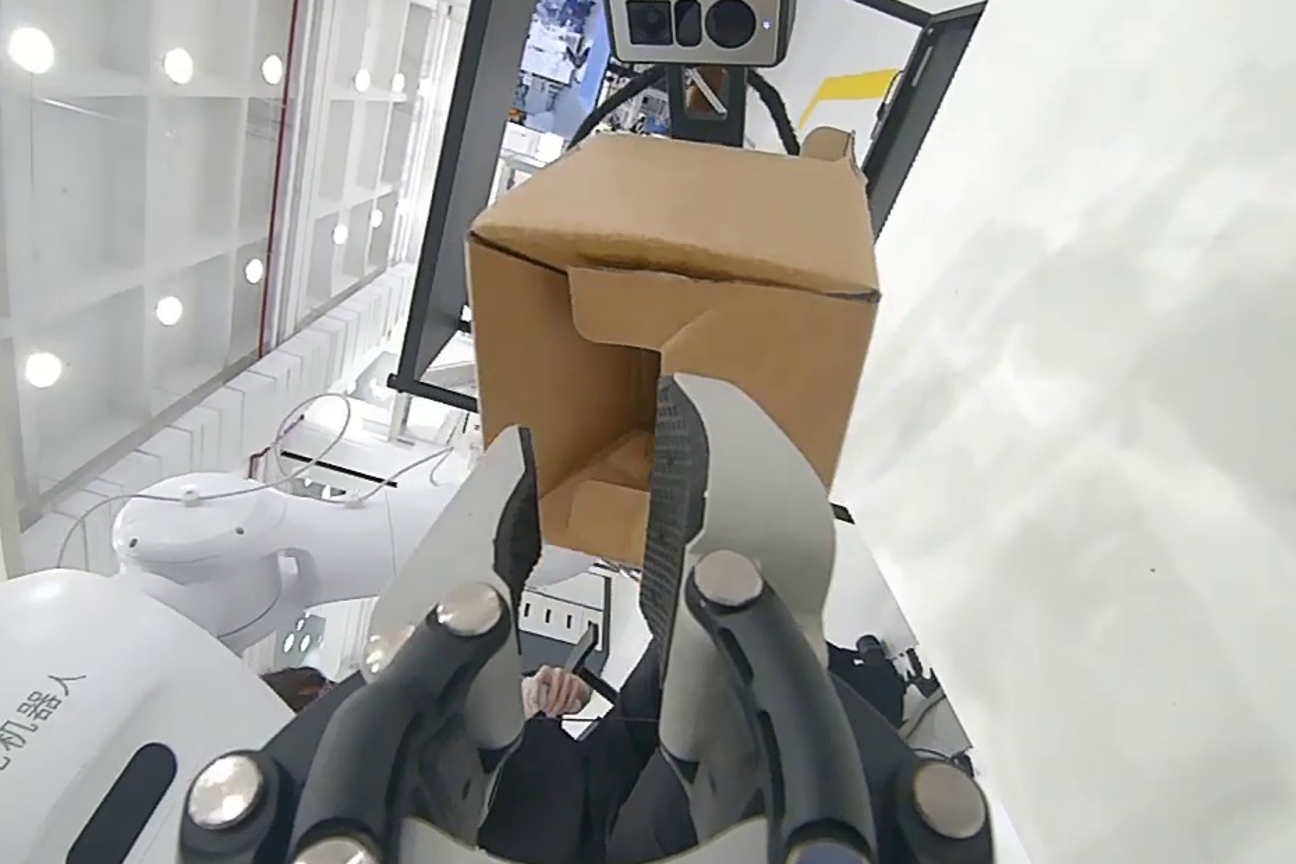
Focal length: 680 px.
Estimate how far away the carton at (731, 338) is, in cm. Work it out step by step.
Physical size ≈ 8.4 cm
Edge pixels: (477, 362), (871, 326)
Size in pixels = √((871 − 477)² + (362 − 326)²) = 396 px
Distance = focal length × physical size ÷ size in pixels = 680 × 8.4 ÷ 396 = 14.4 cm
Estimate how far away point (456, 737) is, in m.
0.078
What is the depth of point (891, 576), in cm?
46.3
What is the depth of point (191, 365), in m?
4.703
